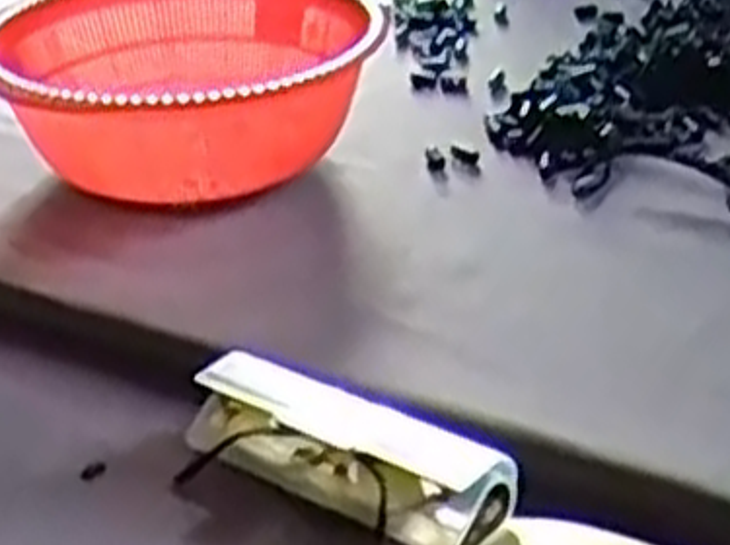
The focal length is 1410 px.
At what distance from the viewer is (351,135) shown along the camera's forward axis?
2.959ft

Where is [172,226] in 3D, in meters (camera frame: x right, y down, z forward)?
(-0.110, -0.026, 0.818)

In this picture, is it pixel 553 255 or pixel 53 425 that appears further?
pixel 553 255

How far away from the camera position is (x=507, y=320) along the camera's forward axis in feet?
2.265

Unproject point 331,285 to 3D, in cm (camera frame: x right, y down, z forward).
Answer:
(-1.8, 0.7, 76.3)

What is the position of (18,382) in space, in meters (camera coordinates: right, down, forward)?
(-0.170, 0.054, 0.707)

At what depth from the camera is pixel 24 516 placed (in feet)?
2.052

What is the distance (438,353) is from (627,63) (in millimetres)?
351

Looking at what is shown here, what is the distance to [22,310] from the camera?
2.486ft

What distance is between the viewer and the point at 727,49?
958 mm

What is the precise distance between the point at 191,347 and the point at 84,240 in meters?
0.145

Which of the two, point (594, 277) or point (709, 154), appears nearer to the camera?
point (594, 277)

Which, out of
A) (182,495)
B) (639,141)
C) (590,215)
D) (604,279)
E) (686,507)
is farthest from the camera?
(639,141)

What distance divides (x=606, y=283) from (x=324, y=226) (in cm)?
18.2

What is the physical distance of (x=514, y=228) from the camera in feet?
2.575

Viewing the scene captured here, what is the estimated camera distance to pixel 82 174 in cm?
80.3

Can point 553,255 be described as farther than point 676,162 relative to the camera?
No

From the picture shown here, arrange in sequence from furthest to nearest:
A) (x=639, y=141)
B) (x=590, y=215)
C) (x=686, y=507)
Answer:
(x=639, y=141), (x=590, y=215), (x=686, y=507)

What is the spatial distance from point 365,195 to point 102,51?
0.223m

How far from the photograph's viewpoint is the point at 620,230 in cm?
77.8

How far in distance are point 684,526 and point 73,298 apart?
36.4 centimetres

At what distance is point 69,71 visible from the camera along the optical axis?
3.088ft

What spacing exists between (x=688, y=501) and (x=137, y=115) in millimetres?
351
